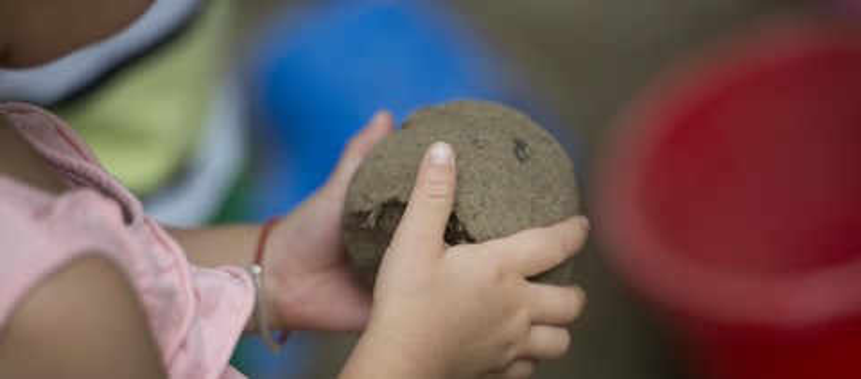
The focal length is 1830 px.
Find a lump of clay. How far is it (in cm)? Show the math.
Position in the image: (485, 180)
Endpoints: (347, 200), (571, 164)
Apparent span = sqrt((571 - 347)**2 + (200 - 164)**2) = 227 px
Physical span ~ 8.3 cm
Depth = focal length * physical span / apparent span = 1830 * 8.3 / 227 = 66.9 cm
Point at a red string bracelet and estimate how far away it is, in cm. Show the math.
Position in the image: (260, 288)
Endpoints: (260, 227), (269, 349)
Apparent span = sqrt((269 - 260)**2 + (349 - 227)**2) = 122 px
Physical span ~ 5.0 cm
Depth = focal length * physical span / apparent span = 1830 * 5.0 / 122 = 75.0 cm
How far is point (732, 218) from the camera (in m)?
1.00
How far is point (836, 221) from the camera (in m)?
1.00
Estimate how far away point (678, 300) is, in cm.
88.9
